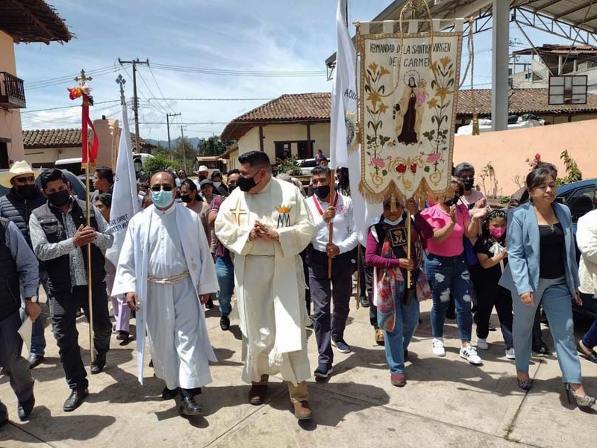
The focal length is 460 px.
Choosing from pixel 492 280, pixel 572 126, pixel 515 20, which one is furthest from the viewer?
pixel 515 20

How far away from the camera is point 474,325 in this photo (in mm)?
5527

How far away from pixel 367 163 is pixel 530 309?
1.78m

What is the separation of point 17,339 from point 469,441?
3.35 metres

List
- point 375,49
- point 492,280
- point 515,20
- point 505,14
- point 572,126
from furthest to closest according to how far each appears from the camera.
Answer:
point 515,20, point 505,14, point 572,126, point 492,280, point 375,49

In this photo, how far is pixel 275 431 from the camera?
3316 millimetres

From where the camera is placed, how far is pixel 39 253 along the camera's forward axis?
379 centimetres

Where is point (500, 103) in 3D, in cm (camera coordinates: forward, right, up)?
(1300, 566, 338)

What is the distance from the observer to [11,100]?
671 inches

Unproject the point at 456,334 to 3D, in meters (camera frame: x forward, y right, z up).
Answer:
(5.12, 1.74, -1.22)

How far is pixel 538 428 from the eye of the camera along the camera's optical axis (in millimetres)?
3220

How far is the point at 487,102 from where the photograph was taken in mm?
26626

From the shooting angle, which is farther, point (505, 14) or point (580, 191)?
point (505, 14)

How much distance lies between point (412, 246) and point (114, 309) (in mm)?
3567

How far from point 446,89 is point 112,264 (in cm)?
410

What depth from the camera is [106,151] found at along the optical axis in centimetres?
804

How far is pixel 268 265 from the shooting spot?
11.7 ft

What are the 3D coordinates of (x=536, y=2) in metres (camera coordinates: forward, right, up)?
(13.96, 7.18, 6.67)

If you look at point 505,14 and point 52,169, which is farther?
point 505,14

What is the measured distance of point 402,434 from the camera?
127 inches

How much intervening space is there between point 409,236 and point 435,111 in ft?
3.63

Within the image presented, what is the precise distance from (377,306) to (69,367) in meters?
2.60

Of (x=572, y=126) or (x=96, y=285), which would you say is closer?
(x=96, y=285)
